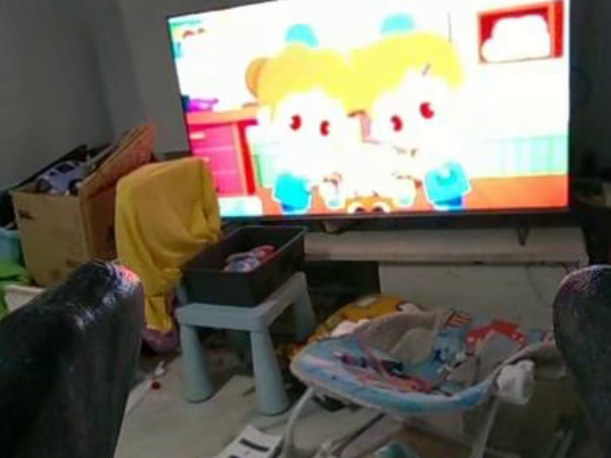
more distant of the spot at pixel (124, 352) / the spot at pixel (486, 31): the spot at pixel (486, 31)
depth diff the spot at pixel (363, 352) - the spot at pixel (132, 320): 1166 millimetres
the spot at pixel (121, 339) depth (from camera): 91 millimetres
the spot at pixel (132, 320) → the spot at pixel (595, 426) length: 71 millimetres
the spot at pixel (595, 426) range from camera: 92 millimetres
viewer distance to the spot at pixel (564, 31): 1543 millimetres
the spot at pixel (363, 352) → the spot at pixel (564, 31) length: 921 millimetres
